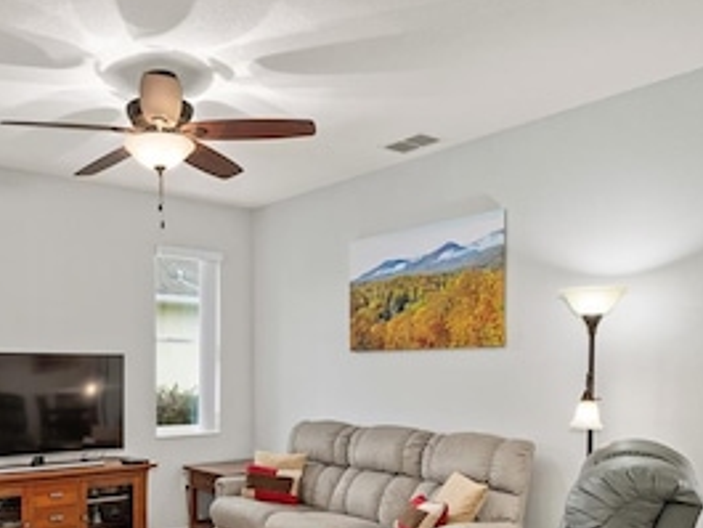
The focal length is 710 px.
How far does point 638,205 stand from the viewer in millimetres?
4081

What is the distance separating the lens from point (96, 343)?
5.01 metres

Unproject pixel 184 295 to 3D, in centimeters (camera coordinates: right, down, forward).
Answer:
(-139, 27, 574)

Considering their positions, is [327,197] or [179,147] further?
[327,197]

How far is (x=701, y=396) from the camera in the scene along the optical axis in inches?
147

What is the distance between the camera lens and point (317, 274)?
5687 millimetres

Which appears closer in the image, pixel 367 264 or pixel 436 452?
pixel 436 452

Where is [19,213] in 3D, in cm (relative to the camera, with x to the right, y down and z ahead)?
(-231, -36, 472)

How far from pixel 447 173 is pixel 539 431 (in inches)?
68.4

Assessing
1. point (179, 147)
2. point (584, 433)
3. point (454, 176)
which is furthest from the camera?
point (454, 176)

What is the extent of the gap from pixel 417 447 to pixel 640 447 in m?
2.36

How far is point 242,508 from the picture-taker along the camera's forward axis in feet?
14.7

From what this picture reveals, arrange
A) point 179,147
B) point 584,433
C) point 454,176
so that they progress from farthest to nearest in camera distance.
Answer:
point 454,176, point 584,433, point 179,147

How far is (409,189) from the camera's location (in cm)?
517

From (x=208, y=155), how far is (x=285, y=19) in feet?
2.43

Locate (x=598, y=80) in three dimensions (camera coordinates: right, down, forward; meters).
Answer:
(1.13, -0.84, 3.97)

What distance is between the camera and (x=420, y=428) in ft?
15.8

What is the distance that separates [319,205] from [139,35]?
2.86 meters

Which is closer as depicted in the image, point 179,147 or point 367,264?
point 179,147

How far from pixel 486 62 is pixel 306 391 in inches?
116

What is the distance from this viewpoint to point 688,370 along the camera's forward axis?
379 cm

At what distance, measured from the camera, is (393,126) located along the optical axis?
440 centimetres

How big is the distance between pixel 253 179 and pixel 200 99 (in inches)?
64.2
